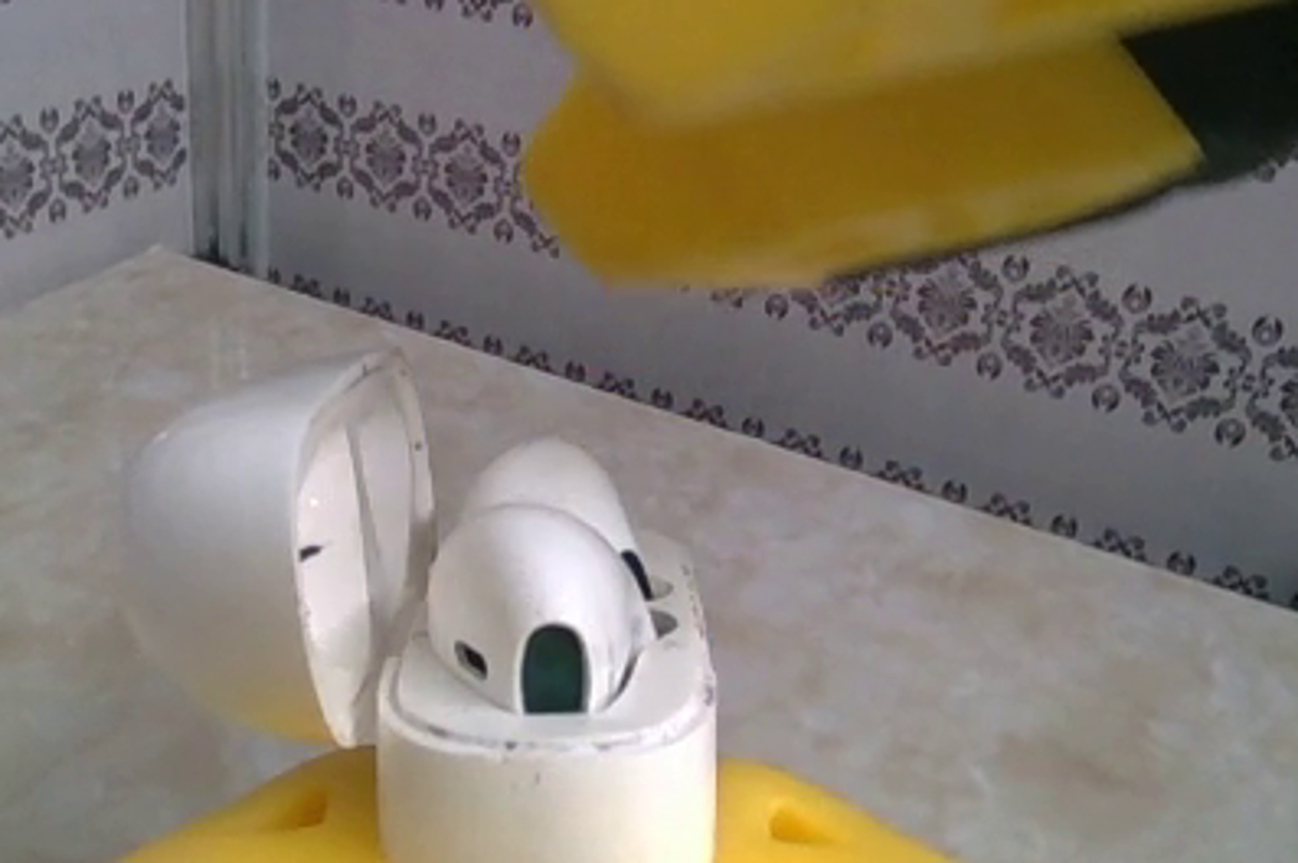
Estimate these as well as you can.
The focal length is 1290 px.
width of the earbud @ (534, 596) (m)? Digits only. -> 0.013
